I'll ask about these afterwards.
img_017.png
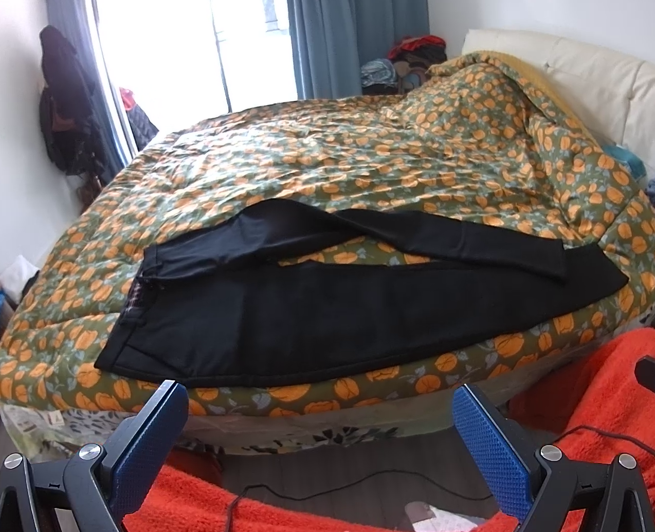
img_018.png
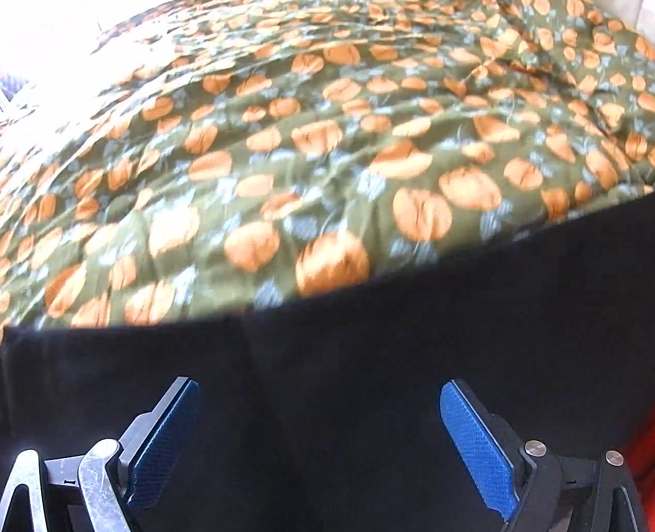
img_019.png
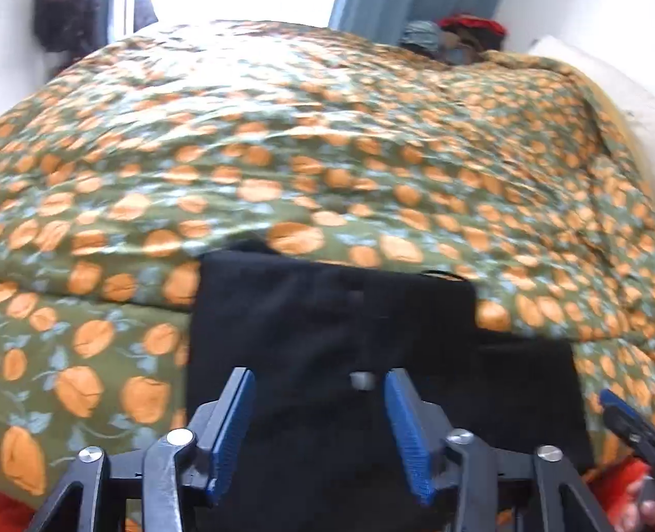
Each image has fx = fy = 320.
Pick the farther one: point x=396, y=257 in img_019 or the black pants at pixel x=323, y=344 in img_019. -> point x=396, y=257 in img_019
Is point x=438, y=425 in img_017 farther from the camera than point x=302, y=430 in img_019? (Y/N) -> Y
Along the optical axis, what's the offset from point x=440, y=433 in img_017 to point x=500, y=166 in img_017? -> 13.4 cm
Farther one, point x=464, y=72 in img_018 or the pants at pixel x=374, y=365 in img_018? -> point x=464, y=72 in img_018
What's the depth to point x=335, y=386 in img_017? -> 37.5 cm
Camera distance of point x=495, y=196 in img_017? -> 71.1 cm
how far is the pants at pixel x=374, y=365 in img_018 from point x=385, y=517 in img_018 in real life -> 8.3 cm
